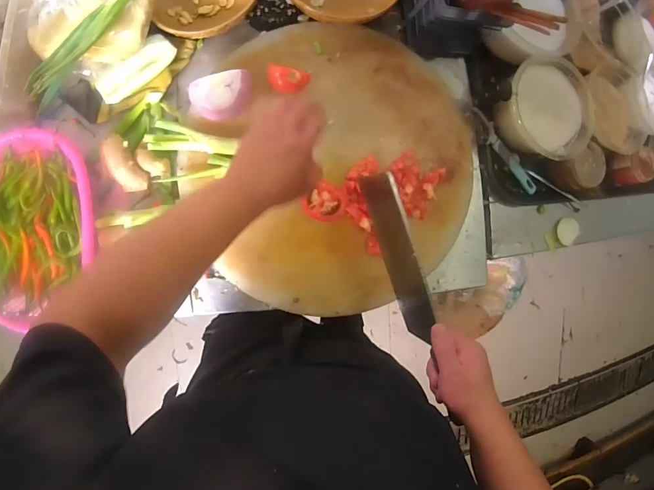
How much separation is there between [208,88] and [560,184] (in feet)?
1.874

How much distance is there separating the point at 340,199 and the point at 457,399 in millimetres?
298

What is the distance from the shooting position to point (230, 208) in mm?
408

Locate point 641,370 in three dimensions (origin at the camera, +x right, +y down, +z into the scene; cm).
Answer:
(160.6, 69.1, 154.7)

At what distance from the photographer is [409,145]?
57.7cm

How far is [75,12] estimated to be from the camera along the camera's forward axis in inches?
16.52

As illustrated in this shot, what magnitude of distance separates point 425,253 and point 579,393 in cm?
158.1

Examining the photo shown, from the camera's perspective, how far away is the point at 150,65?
50.7cm

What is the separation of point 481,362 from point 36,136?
2.164 ft

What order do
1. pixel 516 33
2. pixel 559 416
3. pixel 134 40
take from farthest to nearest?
pixel 559 416 > pixel 516 33 > pixel 134 40

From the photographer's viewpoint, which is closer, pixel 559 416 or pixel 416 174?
pixel 416 174

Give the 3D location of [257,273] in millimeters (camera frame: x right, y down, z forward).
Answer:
(-97, 41, 569)

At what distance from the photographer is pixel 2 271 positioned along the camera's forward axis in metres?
0.499

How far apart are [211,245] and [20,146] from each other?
15.50 inches

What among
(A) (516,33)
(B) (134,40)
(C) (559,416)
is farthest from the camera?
(C) (559,416)

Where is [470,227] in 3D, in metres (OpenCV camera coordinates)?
(0.226, -0.024, 0.617)

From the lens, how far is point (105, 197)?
0.560m

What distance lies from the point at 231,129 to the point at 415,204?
0.279m

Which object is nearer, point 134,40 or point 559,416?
point 134,40

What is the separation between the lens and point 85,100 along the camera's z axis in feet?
1.696

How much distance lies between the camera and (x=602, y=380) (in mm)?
1517

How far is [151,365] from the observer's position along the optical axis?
132.3 cm
